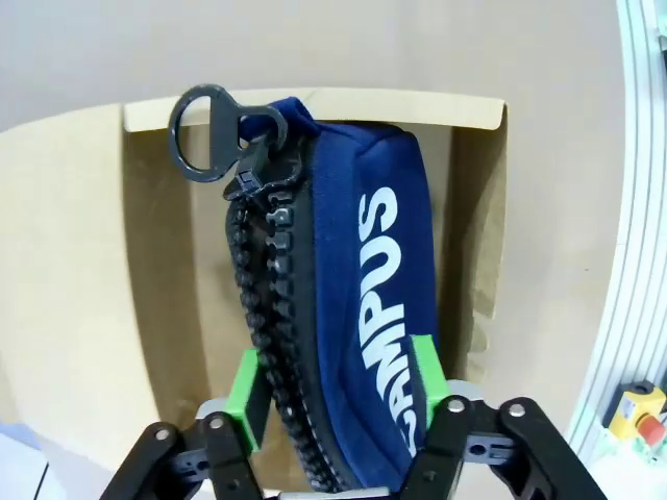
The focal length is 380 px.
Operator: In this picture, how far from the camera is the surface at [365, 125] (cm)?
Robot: 15.6cm.
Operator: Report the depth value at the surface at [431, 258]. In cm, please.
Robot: Looks like 20.1cm.
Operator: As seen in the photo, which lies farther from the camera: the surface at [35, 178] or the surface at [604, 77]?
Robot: The more distant is the surface at [604, 77].
